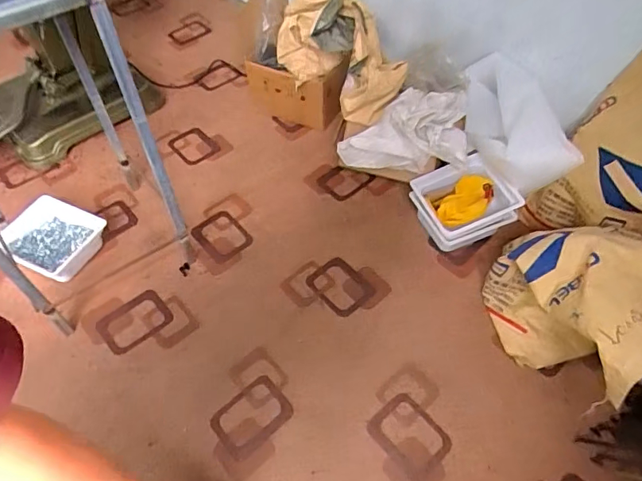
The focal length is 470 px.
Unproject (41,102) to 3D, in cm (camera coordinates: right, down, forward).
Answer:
(-107.5, -53.0, 179.8)

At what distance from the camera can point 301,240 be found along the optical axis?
59.84 inches

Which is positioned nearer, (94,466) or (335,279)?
(94,466)

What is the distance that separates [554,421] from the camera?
116.3 cm

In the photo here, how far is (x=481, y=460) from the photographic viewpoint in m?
1.113

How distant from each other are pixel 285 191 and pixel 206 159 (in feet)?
1.095

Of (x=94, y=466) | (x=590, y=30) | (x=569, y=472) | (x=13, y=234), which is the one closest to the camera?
(x=94, y=466)

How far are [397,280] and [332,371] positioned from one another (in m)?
0.347

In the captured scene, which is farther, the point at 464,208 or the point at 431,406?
the point at 464,208

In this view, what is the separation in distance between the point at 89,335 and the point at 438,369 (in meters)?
0.972

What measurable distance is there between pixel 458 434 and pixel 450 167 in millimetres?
764

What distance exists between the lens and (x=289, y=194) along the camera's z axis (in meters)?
1.661

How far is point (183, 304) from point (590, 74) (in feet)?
4.497

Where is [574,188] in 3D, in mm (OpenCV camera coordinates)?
(715, -147, 1320)

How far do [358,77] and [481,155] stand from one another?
1.451 ft

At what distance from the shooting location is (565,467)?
110.5 centimetres

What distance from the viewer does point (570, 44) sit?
1386 mm

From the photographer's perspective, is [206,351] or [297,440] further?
[206,351]

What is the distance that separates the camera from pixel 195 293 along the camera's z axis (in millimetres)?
1406

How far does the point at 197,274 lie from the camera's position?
1450mm

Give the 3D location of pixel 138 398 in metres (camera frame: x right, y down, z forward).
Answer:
(-0.464, 0.403, 1.189)

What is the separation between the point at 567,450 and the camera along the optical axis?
44.29 inches

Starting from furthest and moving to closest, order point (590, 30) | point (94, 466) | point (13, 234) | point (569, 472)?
1. point (13, 234)
2. point (590, 30)
3. point (569, 472)
4. point (94, 466)
